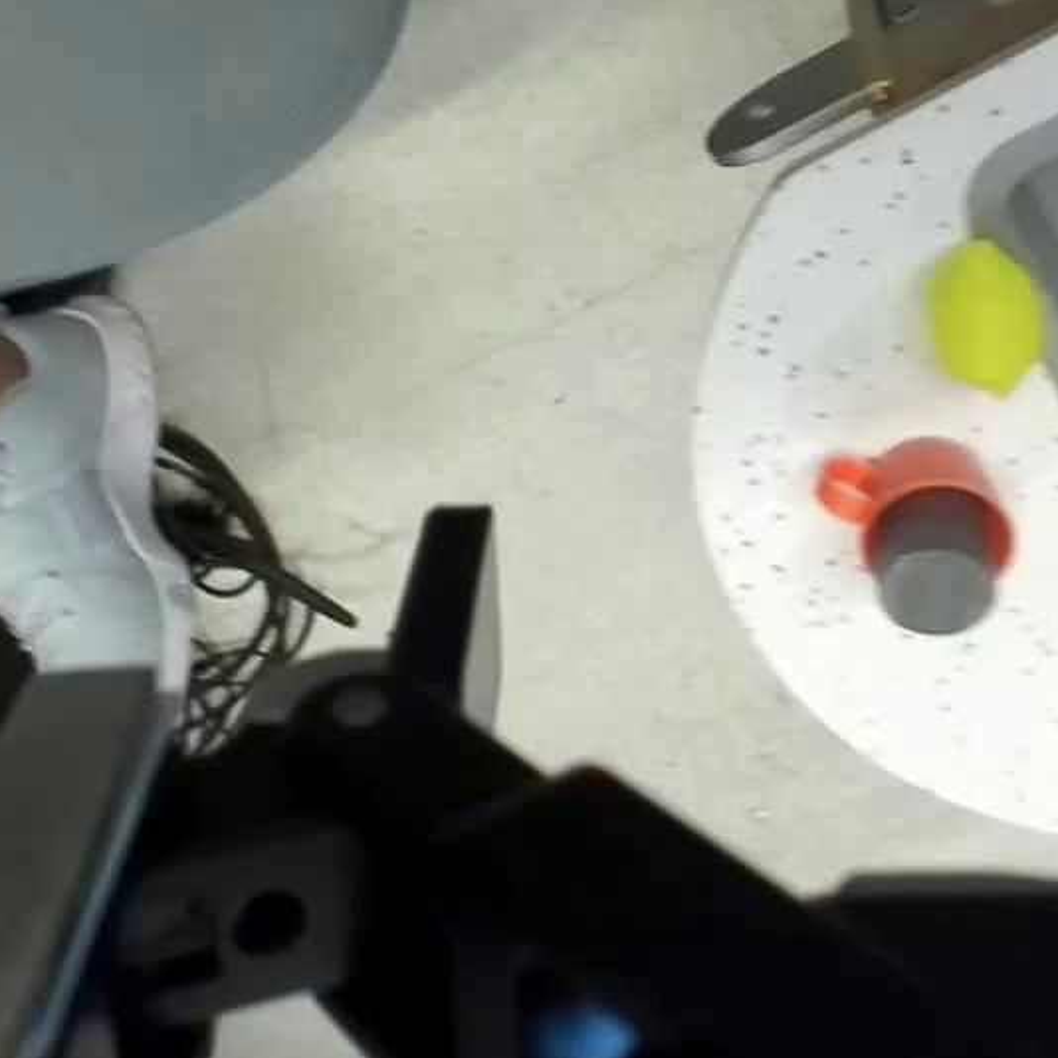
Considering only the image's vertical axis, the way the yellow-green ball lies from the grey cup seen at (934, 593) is up.
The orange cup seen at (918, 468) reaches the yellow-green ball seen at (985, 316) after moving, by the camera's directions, 1.2 cm right, 5.6 cm up and 6.2 cm back.
